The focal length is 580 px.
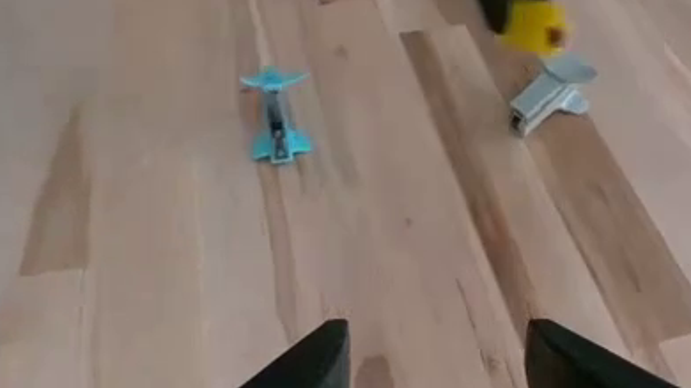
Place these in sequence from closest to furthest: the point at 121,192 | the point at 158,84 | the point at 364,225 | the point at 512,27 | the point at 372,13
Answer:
the point at 512,27 → the point at 364,225 → the point at 121,192 → the point at 158,84 → the point at 372,13

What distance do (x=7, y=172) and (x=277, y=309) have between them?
169 millimetres

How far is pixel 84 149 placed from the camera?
0.323 m

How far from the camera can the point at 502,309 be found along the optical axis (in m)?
0.248

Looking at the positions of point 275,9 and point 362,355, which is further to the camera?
point 275,9

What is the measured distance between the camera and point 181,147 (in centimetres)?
32.0

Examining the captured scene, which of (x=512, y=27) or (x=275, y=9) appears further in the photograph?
(x=275, y=9)

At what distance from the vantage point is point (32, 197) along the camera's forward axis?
0.304m

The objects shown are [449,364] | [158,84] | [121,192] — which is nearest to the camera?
[449,364]

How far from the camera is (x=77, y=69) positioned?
1.196 ft

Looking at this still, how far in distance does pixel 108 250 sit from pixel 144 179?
0.044 meters

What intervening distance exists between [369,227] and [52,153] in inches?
6.99

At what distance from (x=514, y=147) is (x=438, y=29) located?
0.108 m

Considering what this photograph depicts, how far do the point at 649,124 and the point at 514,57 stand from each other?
0.293 feet

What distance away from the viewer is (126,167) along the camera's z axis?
313mm

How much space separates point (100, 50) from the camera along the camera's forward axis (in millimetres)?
374

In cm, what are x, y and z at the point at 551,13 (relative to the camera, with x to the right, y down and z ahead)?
(9.3, -8.1, 25.6)

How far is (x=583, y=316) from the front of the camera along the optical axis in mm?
243

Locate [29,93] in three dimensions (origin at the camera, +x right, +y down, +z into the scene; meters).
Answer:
(-0.183, -0.058, 0.353)

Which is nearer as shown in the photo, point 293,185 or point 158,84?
point 293,185

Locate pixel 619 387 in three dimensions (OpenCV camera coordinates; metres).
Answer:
(0.036, 0.026, 0.071)

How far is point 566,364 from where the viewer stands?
0.269 ft

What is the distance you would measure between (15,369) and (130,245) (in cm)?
7.1
